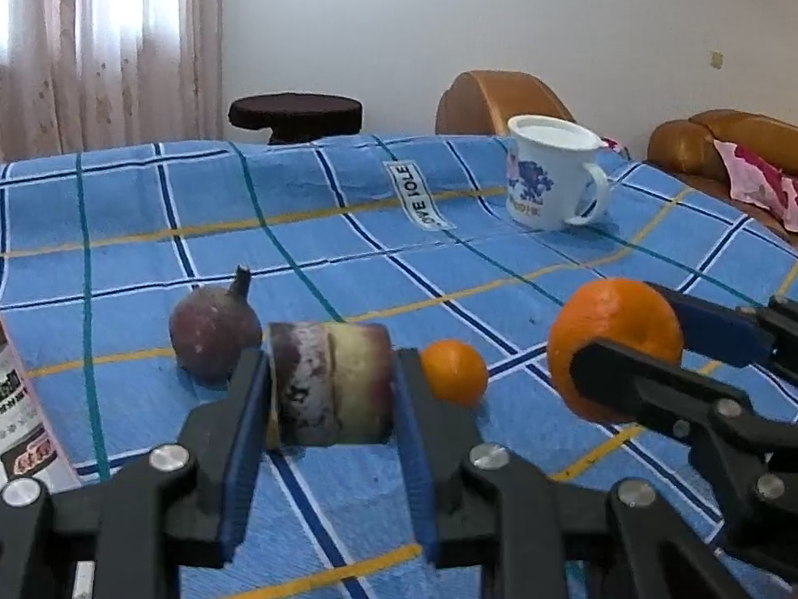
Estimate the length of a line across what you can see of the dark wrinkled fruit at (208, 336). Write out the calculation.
Actual size ~ 4.6 cm
Endpoints: (175, 354), (255, 313)
Apparent size = sqrt((255 - 175)**2 + (354 - 313)**2) = 90 px
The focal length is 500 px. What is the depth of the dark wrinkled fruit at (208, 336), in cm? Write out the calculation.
Depth = focal length * actual size / apparent size = 500 * 4.6 / 90 = 25.6 cm
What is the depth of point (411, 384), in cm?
10.2
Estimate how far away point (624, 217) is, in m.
0.447
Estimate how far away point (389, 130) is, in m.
2.582
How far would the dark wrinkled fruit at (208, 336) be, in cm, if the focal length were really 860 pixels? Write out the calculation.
Depth = focal length * actual size / apparent size = 860 * 4.6 / 90 = 44.0 cm
